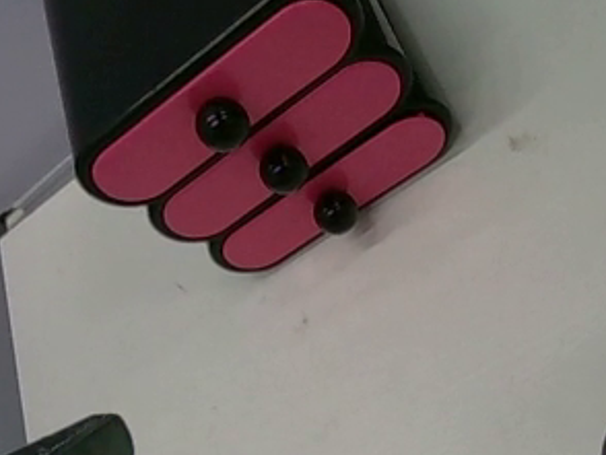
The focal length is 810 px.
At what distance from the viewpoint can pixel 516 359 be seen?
1.548 feet

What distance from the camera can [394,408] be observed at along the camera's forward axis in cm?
50.6

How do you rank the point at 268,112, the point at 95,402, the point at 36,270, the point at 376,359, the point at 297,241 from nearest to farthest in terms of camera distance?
the point at 268,112 → the point at 376,359 → the point at 297,241 → the point at 95,402 → the point at 36,270

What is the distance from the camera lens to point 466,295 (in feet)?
1.67

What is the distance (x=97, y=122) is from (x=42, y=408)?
326mm

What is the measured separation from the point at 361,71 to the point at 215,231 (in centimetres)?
15.0

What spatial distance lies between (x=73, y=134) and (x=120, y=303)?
233 mm

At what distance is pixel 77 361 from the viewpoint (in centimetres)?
70.4

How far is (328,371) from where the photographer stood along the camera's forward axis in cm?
54.8

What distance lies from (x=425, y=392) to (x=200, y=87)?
22.5 cm

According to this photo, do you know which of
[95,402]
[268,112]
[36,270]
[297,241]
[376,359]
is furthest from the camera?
[36,270]

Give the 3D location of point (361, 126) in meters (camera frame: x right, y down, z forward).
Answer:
(0.038, -0.063, 0.521)

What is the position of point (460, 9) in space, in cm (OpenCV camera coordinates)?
(11.8, -16.1, 61.4)

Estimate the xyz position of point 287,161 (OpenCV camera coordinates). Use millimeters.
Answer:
(-8, -39, 506)

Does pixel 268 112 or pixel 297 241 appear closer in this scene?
pixel 268 112

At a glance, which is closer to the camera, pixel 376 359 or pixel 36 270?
pixel 376 359

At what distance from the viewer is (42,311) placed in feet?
2.49

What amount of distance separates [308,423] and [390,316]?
0.09 meters

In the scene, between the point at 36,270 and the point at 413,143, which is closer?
the point at 413,143

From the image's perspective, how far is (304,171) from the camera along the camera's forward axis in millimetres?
508

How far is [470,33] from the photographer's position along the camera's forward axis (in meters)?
0.60

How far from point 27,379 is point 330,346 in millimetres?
320

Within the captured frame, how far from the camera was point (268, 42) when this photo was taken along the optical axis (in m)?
0.46
